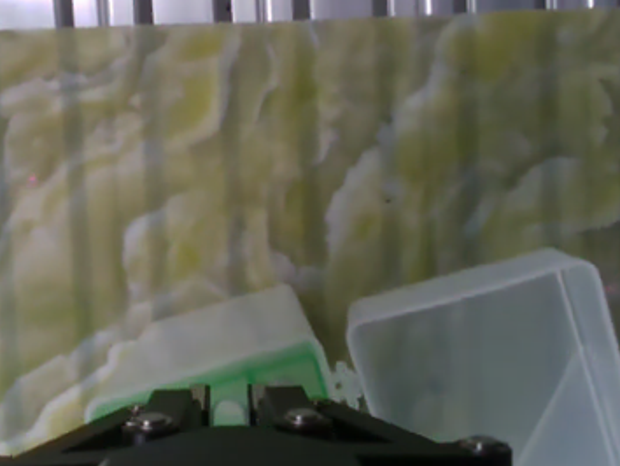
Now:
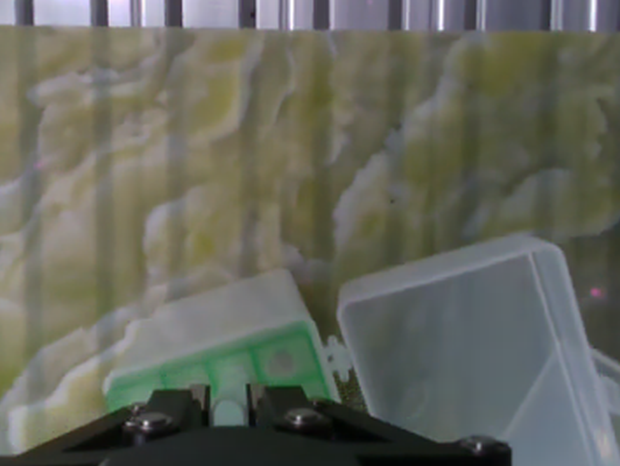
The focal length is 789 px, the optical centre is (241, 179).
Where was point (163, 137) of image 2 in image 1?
[139, 143]
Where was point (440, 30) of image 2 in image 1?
[428, 14]
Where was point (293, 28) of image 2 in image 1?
[271, 20]
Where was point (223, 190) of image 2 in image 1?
[205, 196]
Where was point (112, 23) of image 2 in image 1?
[78, 24]
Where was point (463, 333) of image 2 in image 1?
[471, 339]
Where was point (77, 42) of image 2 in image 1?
[42, 46]
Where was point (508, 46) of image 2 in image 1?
[502, 28]
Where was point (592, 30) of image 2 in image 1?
[591, 6]
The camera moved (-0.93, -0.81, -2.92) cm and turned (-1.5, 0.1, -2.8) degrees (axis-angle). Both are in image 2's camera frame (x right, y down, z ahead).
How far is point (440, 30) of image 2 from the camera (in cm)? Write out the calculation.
In image 1: (428, 14)
Lens distortion: small
Corrected for the turn = (428, 14) rotated by (1.5, -0.1, 2.8) degrees = (436, 2)
Shift in y = 2 - 30 = -28 px
Pixels from centre = 2 - 179 = -177 px
Depth = (focal length × move down - pixels from centre × move ahead) / shift = (789 × (-0.81) - (-177) × (-2.92)) / (-28) = (-639.09 - 516.84) / (-28) = -1155.93 / (-28) = 41.3 cm
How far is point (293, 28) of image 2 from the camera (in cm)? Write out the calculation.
In image 1: (271, 20)
Lens distortion: small
Corrected for the turn = (271, 20) rotated by (1.5, -0.1, 2.8) degrees = (278, 0)
Shift in y = 0 - 28 = -28 px
Pixels from centre = 0 - 179 = -179 px
Depth = (focal length × move down - pixels from centre × move ahead) / shift = (789 × (-0.81) - (-179) × (-2.92)) / (-28) = (-639.09 - 522.68) / (-28) = -1161.77 / (-28) = 41.5 cm
